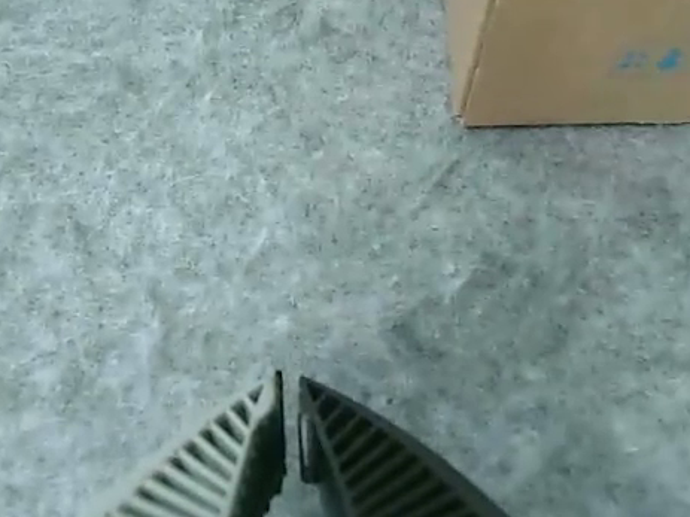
[request] What's the distance to point column 361, row 170 from the camera position? In meters, please. Roughly is fine. Tell me briefly.
[reply] Roughly 0.19 m.
[request] Is it point column 321, row 368 or point column 145, row 172 that's closer to the camera? Tell me briefly.
[reply] Point column 321, row 368 is in front.
[request] Between point column 617, row 401 and point column 191, row 222, which is nearer the lens? Tell me briefly.
[reply] That's point column 617, row 401.
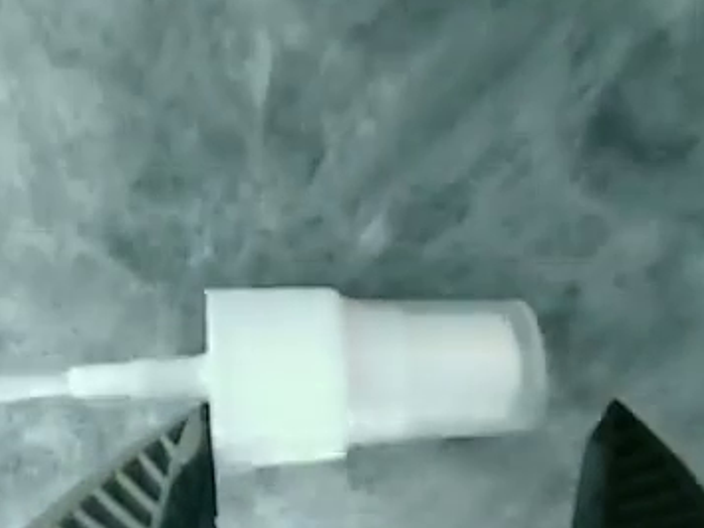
[request] What's the distance to point column 286, row 473 from the camera position? In meters, please. Roughly is fine. Tell me briefly.
[reply] Roughly 0.13 m.
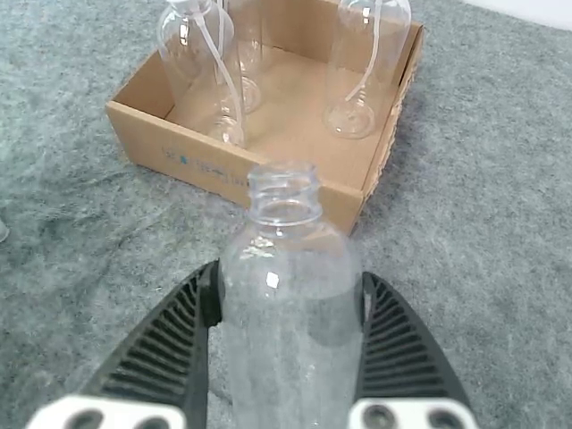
[request] What's the distance to point column 412, row 397 from the camera position? In meters, please. Roughly is fine. Tell me briefly.
[reply] Roughly 0.08 m.
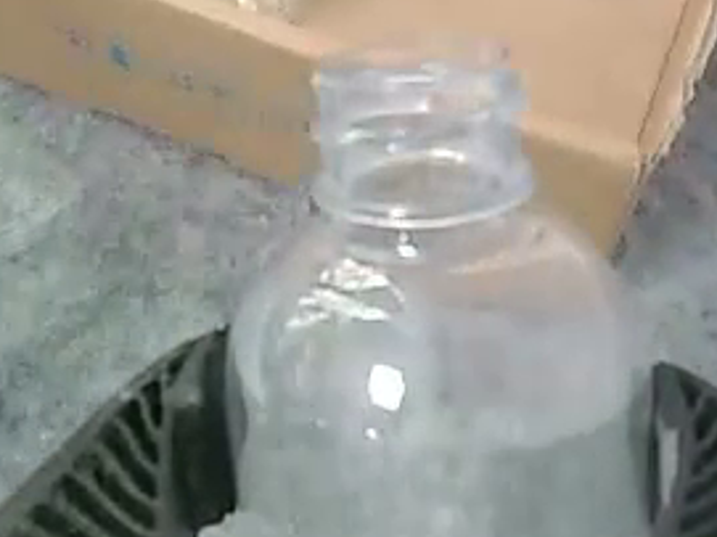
[request] What's the distance to point column 715, row 482 from the camera position? In meters, please. Roughly is fine. Tell me briefly.
[reply] Roughly 0.11 m.
